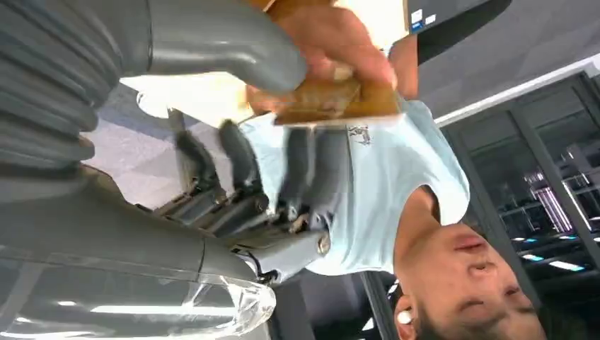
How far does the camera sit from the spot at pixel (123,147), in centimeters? 192.8 cm
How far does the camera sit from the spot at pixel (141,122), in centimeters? 175.5 cm
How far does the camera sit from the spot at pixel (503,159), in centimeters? 339.8 cm
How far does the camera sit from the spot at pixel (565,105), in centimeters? 317.4 cm
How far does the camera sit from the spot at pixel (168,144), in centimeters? 203.0 cm
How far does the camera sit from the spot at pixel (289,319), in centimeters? 349.6 cm
